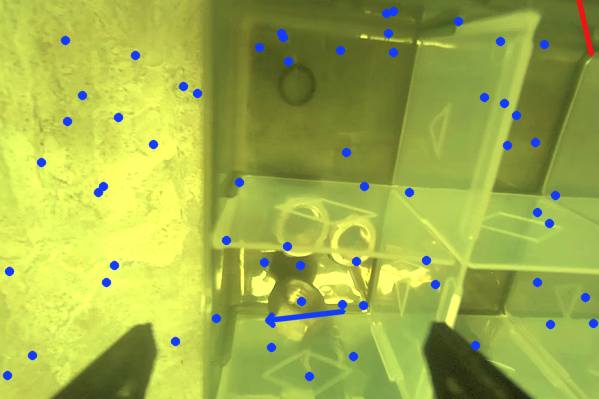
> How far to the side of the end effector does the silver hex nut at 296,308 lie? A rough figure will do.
4 millimetres right to line up with the silver hex nut at 296,308.
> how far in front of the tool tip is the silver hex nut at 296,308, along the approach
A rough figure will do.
38 millimetres forward.
